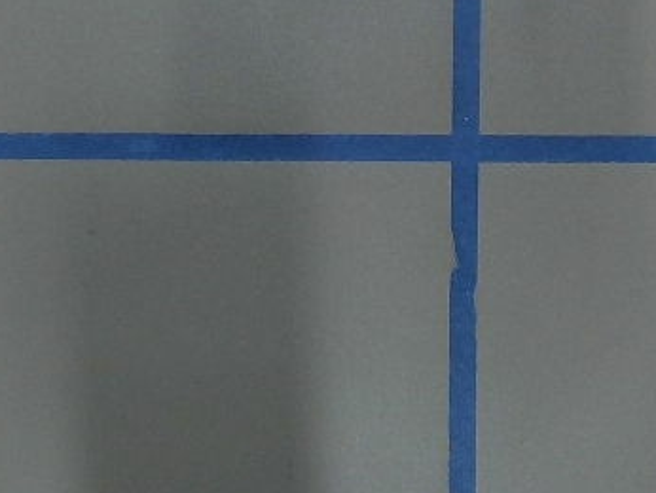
i need the depth for pixel (179,109)

13.0 inches or so.

camera to pixel (148,258) distance pls

Maybe 13.2 inches.

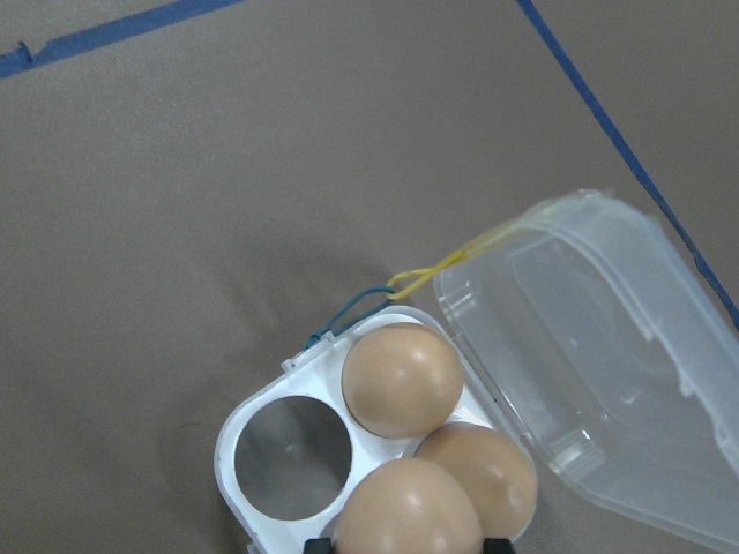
i need the depth for pixel (39,368)

7.8 inches or so.

camera to pixel (460,454) distance pls

Maybe 7.7 inches.

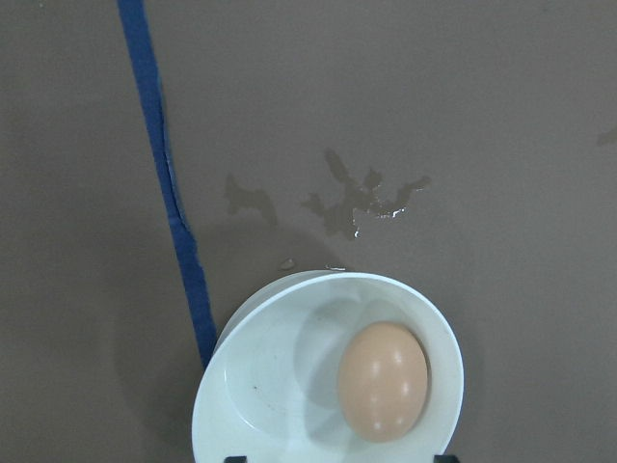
i need the depth for pixel (539,397)

11.3 inches or so.

camera to pixel (142,207) distance pls

Maybe 7.8 inches.

